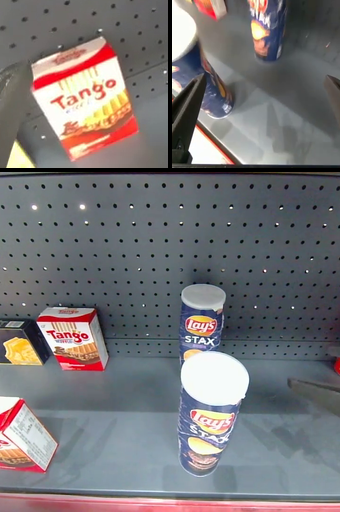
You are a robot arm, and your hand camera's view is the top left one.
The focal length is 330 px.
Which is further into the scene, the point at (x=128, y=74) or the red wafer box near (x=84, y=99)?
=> The point at (x=128, y=74)
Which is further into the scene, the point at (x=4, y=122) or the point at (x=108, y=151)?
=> The point at (x=108, y=151)
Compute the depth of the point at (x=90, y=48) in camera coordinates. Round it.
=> 39 centimetres
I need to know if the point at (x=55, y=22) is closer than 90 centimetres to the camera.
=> Yes
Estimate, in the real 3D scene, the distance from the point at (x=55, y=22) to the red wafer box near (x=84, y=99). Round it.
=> 10 centimetres
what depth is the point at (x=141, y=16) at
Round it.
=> 41 centimetres
